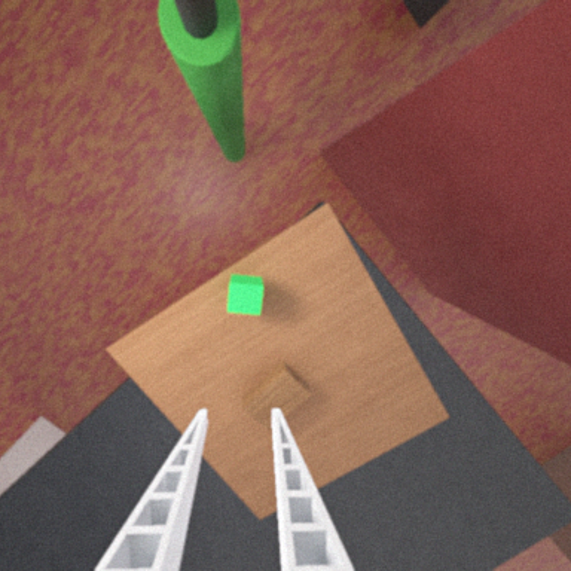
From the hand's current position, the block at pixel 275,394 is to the right.
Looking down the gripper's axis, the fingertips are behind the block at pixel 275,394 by 25.0 centimeters.
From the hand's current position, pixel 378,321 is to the right.
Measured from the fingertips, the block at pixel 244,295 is 22.8 centimeters away.
